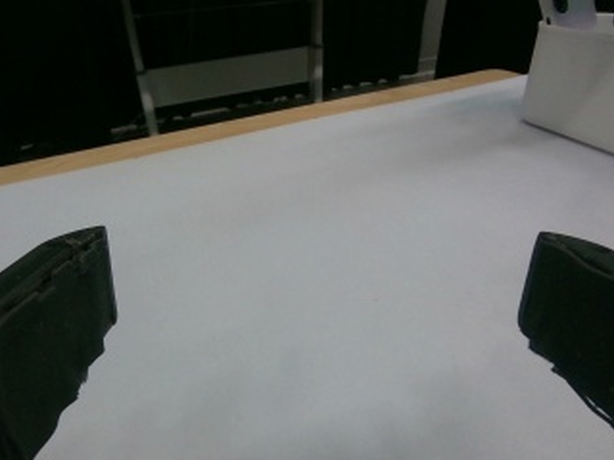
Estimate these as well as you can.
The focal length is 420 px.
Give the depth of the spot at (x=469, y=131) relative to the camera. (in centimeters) 44.1 centimeters.
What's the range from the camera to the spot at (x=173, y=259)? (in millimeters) 270 millimeters.
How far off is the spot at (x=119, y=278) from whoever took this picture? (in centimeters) 25.4 centimeters.
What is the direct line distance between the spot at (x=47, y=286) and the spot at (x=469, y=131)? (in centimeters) 44.3 centimeters.
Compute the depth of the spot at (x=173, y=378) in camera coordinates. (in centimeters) 19.6 centimeters.
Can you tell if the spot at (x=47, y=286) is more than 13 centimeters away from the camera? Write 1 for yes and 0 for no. 0
